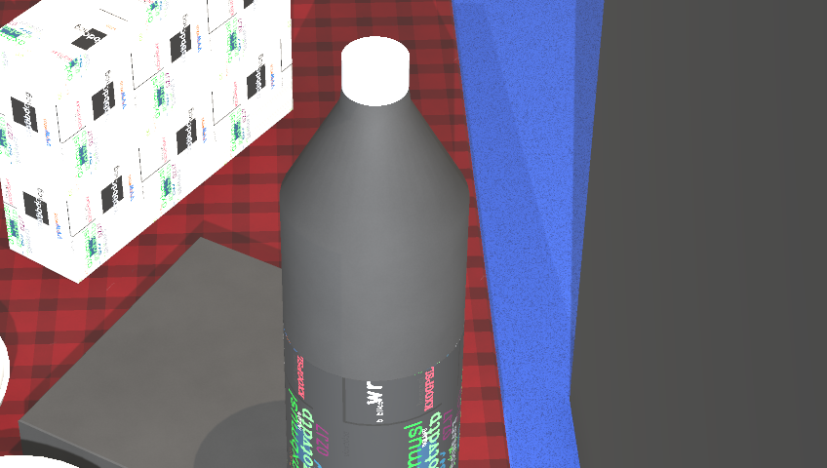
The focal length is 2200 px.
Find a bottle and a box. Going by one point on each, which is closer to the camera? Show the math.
Bottle: at (374, 279), depth ≈ 99.3 cm
Box: at (177, 375), depth ≈ 121.5 cm
Compare the depths: 99.3 < 121.5
Closer: bottle
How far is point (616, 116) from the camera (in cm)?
176.1
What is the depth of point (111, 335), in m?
1.239
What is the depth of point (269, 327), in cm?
124.7
